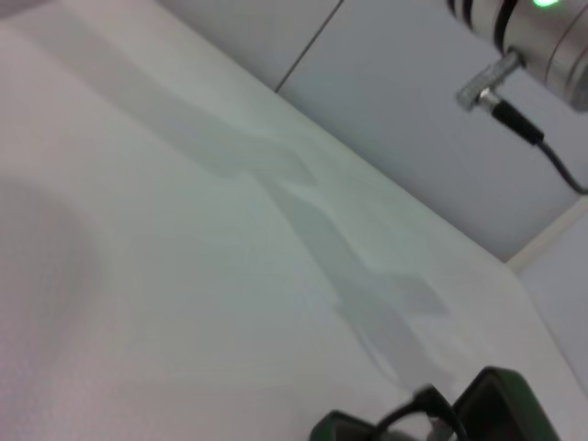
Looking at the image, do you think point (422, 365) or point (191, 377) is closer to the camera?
point (191, 377)

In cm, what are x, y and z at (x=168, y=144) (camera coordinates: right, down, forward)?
(-8.6, -5.1, 36.6)

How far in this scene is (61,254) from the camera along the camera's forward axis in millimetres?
240

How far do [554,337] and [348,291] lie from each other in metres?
0.35

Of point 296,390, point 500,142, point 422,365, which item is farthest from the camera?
point 500,142

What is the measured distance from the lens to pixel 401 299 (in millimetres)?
432

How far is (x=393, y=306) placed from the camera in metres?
0.41

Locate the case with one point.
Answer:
(504, 398)

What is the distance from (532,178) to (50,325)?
0.59 meters

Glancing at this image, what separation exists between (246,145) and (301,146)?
10.0 cm

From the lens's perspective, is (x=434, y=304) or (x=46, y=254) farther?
(x=434, y=304)

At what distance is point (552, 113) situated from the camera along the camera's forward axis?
61.6 centimetres

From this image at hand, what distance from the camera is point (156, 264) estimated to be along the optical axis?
27.3 cm

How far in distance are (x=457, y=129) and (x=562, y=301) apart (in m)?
0.23

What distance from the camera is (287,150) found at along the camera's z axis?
1.651 feet

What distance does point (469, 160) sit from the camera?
0.65 metres

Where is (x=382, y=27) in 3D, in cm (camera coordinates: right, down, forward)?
(8.4, -19.9, 56.9)

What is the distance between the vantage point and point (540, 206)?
0.68 metres
